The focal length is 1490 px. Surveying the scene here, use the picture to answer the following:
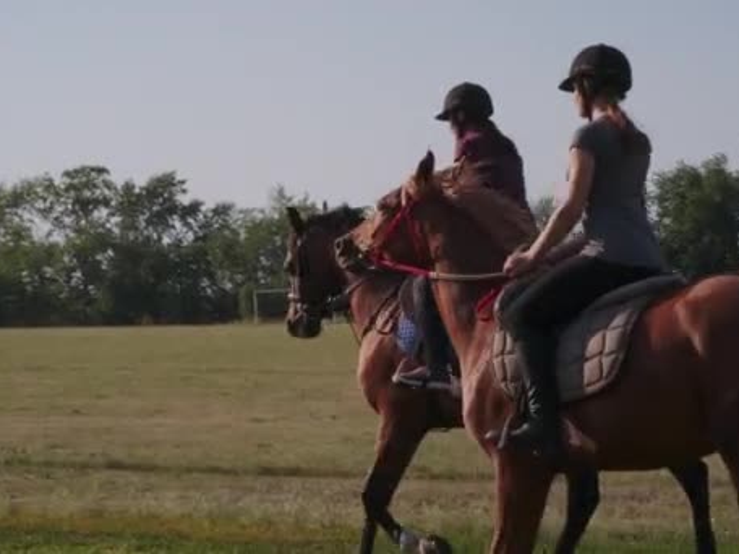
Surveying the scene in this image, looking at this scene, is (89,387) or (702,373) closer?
(702,373)

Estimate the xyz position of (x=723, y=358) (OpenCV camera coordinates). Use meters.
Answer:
(1.59, 0.37, 6.69)

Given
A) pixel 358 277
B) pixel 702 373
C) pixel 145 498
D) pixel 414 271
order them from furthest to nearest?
pixel 145 498 > pixel 358 277 > pixel 414 271 > pixel 702 373

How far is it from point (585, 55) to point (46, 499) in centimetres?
1151

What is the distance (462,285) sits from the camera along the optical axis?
27.4 feet

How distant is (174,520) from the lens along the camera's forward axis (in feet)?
47.5

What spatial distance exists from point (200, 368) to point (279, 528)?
1493 inches

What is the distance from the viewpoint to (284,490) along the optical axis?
1931 centimetres

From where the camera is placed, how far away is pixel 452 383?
10760 mm

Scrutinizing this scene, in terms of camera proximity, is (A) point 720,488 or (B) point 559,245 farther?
(A) point 720,488

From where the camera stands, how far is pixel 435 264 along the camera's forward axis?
28.1 feet

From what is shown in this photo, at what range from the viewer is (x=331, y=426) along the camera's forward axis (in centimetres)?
3012

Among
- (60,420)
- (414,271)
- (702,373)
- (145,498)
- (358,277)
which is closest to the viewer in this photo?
(702,373)

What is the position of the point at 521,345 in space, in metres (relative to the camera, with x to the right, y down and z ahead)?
(0.76, 0.35, 7.49)

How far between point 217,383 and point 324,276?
103 feet

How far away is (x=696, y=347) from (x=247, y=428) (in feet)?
77.7

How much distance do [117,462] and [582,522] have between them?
573 inches

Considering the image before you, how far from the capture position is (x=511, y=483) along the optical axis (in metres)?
7.59

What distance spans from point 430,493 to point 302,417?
13.9m

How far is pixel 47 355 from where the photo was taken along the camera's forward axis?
61.5m

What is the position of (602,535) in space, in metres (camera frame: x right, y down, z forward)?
(2.14, 2.38, 13.73)

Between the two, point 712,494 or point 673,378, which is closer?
point 673,378

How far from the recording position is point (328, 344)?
229 ft
